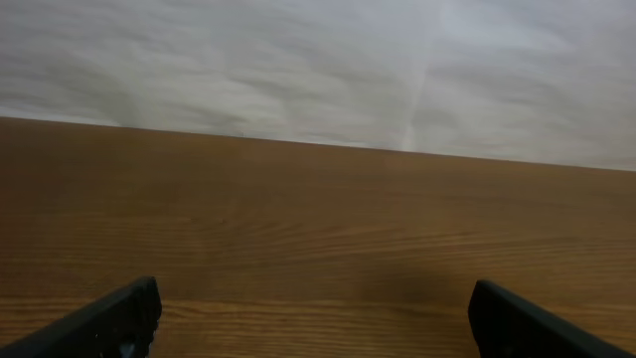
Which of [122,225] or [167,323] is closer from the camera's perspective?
[167,323]

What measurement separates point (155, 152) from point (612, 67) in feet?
2.83

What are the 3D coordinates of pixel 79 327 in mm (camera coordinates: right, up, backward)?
(-50, -32, -69)

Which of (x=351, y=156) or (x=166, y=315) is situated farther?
(x=351, y=156)

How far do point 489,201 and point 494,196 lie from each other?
2.6cm

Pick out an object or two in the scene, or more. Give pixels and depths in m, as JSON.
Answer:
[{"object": "pale wall", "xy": [318, 70], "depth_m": 0.581}]

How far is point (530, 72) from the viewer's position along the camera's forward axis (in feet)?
2.00

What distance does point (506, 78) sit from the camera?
613 mm

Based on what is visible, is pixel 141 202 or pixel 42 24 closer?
pixel 141 202

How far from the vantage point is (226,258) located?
35.2 centimetres

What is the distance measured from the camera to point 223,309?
29.5cm

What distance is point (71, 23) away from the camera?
1.692 feet

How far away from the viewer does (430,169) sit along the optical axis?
0.61 m

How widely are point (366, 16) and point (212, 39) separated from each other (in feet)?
0.86

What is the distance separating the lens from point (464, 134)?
0.67 m

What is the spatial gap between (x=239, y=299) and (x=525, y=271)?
34.0cm

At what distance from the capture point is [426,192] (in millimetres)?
536

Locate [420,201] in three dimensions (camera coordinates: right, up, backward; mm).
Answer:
(173, -34, -507)
